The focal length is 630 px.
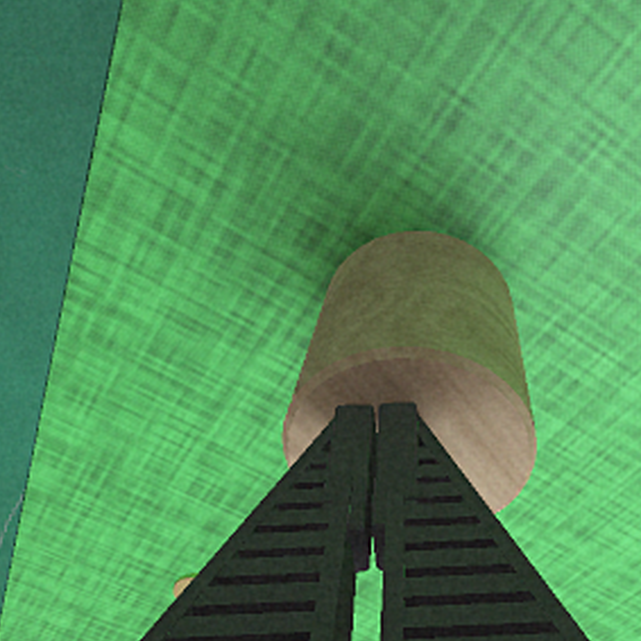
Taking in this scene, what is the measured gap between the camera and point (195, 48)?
139 mm

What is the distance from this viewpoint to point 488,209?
14.4 centimetres

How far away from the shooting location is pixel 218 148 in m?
0.149

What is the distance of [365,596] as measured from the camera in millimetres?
230

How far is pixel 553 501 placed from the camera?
0.190m

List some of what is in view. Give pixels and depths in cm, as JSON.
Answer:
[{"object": "cylinder", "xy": [424, 354], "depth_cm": 10.7}]

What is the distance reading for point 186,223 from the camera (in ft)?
0.529
